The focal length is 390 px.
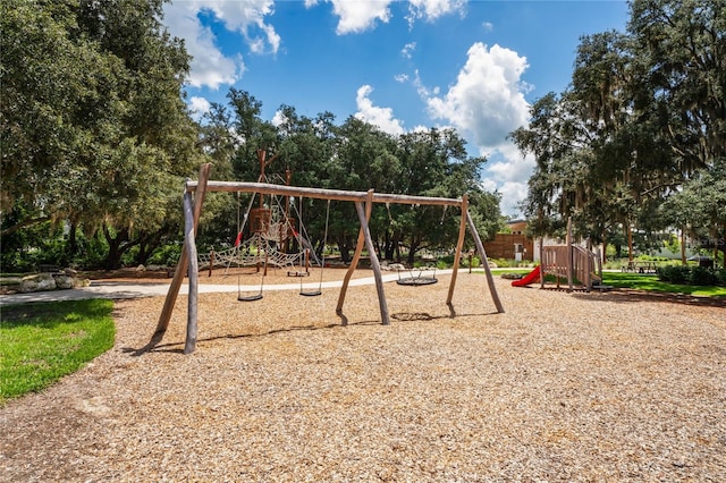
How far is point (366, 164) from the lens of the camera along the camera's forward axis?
2247cm

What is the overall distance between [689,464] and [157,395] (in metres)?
4.10

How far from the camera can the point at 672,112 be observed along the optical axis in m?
11.6

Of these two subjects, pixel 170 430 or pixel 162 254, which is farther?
pixel 162 254

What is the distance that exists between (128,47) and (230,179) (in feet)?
40.9

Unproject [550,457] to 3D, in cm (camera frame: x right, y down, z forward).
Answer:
(124, 142, 254)

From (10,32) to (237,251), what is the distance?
792 centimetres

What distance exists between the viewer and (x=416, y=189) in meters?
23.6

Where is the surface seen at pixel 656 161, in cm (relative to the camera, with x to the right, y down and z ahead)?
(883, -241, 1162)

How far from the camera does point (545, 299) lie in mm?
9266

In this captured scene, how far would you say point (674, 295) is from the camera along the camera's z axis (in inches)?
457

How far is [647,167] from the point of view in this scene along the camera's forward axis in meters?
11.9

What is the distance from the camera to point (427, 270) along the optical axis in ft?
54.0

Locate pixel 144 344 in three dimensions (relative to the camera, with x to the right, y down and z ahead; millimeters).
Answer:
(-2983, 1403, 5270)

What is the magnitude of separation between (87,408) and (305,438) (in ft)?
6.52

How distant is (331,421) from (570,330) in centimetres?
467

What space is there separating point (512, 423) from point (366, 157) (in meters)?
20.5

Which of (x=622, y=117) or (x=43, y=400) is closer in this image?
(x=43, y=400)

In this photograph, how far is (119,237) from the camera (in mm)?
17297

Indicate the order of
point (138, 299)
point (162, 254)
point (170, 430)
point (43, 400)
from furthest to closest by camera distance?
point (162, 254), point (138, 299), point (43, 400), point (170, 430)

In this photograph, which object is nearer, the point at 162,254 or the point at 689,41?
the point at 689,41

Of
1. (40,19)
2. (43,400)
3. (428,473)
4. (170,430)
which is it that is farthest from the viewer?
(40,19)

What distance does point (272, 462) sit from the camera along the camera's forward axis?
245 cm
